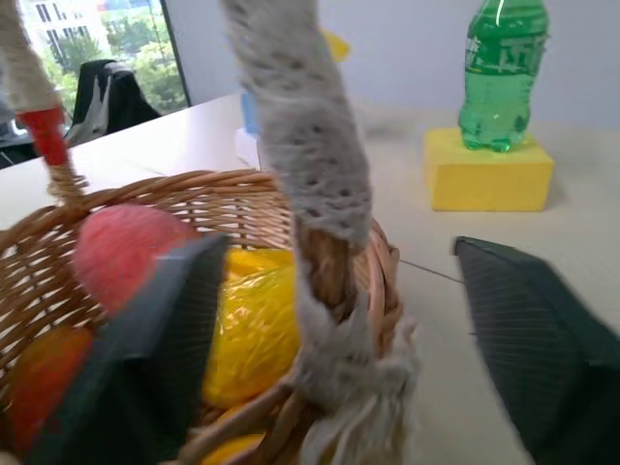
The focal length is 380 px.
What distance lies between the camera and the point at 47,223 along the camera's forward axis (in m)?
0.20

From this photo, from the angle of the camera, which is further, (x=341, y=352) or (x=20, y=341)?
(x=20, y=341)

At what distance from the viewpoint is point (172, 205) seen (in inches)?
9.59

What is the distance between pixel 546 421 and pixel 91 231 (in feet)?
0.67

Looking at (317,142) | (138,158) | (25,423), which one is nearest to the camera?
(317,142)

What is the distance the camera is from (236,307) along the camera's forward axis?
0.16m

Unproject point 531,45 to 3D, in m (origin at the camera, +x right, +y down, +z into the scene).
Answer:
(0.182, -0.150, 0.305)

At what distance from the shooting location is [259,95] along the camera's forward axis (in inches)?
2.90

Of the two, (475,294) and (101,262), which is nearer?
(475,294)

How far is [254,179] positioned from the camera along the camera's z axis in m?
0.25

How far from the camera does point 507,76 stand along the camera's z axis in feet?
1.04

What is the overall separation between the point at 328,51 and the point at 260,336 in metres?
0.11

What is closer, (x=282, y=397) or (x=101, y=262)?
(x=282, y=397)

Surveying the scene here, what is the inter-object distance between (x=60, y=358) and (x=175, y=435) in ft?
0.51

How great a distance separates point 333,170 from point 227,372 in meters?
0.11

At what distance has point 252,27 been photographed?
0.225ft

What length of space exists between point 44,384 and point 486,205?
1.131ft

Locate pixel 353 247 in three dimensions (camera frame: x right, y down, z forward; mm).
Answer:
(10, 3, 83)

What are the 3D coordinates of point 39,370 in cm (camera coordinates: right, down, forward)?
(-12.8, 6.7, 18.2)

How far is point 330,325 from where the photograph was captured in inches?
3.31

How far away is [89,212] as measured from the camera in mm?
220

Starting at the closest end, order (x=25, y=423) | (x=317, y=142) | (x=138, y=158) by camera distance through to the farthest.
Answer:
(x=317, y=142) → (x=25, y=423) → (x=138, y=158)

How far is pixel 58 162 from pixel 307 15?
0.18m
